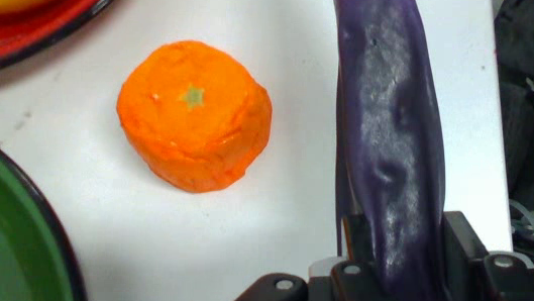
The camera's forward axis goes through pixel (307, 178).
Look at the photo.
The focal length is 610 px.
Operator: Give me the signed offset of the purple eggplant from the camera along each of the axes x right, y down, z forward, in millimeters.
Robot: (26, -15, 195)
